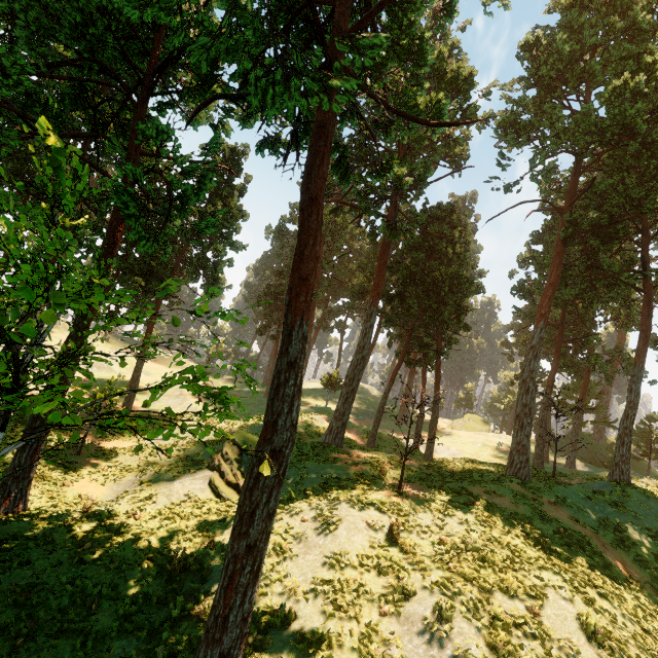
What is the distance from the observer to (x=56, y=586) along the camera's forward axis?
9930 mm

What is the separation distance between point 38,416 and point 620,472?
1282 inches

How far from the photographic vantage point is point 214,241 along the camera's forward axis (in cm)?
3397

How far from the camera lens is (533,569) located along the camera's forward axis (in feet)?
37.0

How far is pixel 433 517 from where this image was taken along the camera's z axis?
13734mm

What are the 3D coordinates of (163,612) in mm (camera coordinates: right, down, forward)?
(-4788, 8219, 9547)

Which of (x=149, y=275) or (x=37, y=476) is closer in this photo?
(x=37, y=476)

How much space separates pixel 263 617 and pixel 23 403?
27.8ft

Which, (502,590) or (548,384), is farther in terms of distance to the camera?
(548,384)

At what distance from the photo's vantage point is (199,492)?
51.3ft

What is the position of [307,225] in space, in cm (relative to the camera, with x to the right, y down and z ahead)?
(-55, -268, 853)

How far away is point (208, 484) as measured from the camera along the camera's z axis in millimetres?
16156

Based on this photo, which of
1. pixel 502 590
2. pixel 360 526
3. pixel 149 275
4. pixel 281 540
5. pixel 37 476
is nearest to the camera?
pixel 502 590

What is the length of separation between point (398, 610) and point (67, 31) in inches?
979

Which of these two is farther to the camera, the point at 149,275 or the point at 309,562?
the point at 149,275

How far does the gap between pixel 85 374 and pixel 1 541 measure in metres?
6.24

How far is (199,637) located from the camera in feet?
28.8

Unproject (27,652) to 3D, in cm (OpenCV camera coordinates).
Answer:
(-733, 785, 799)

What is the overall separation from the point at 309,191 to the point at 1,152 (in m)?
13.4

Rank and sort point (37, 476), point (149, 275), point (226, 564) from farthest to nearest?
point (149, 275), point (37, 476), point (226, 564)

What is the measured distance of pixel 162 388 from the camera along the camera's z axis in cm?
902

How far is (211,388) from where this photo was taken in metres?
9.80

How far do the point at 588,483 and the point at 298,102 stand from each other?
28.4 meters
